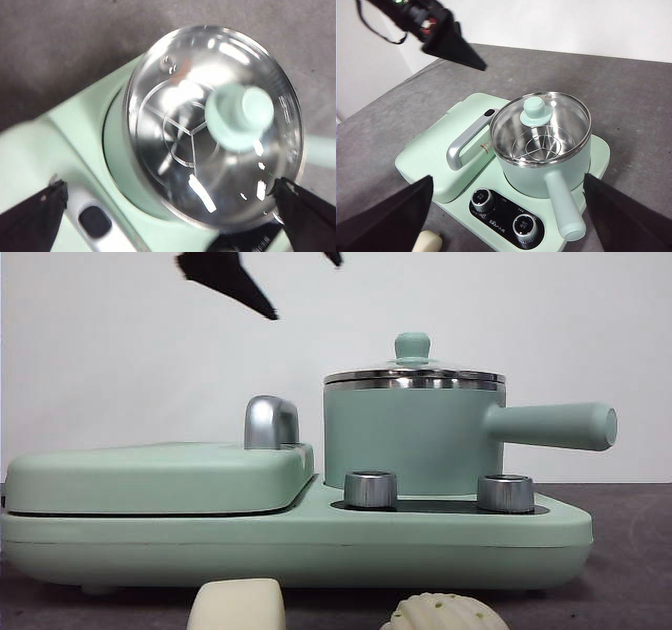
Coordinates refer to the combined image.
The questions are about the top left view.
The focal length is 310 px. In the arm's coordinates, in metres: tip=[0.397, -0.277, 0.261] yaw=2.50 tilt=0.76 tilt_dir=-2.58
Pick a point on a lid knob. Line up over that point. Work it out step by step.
Lid knob: pixel (240, 116)
Spot straight below the gripper: (111, 209)
Gap right in the image ≈ 0.063 m
Gap up in the image ≈ 0.053 m
Image right, in the arm's axes = (cos(yaw), sin(yaw)) = (cos(2.50), sin(2.50)) = (-0.801, 0.598)
Image up, in the arm's axes = (-sin(yaw), cos(yaw)) = (-0.598, -0.801)
Move = gap right * image right + gap up * image up = 0.063 * (-0.801, 0.598) + 0.053 * (-0.598, -0.801) = (-0.082, -0.005) m
New position = tip + move = (0.397, -0.277) + (-0.082, -0.005) = (0.315, -0.282) m
Distance to move = sqrt((-0.082)^2 + (-0.005)^2) = 0.082 m
Already lined up (within 0.02 m)? 0.082 >= 0.02, so no
